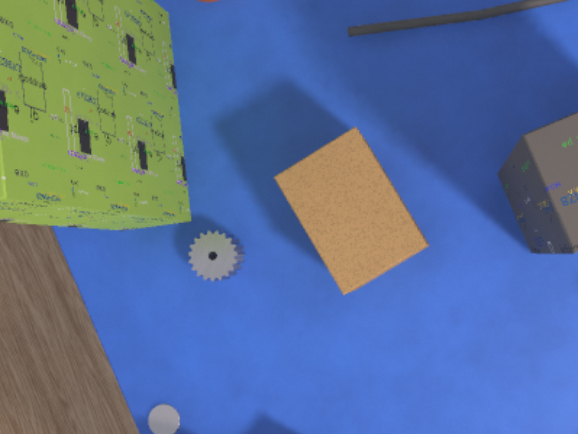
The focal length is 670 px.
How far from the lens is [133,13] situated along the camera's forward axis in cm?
47.3

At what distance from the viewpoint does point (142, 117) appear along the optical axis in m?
0.463

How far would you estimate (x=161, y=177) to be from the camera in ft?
1.574

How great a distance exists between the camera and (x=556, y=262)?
1.503 feet

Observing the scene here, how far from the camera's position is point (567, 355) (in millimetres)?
453

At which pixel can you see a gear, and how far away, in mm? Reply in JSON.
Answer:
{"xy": [216, 255], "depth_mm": 515}

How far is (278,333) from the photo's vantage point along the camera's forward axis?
0.503 meters

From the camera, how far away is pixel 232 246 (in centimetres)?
49.4

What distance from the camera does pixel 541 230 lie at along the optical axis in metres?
0.375

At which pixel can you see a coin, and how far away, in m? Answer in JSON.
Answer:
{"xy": [164, 420], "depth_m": 0.517}
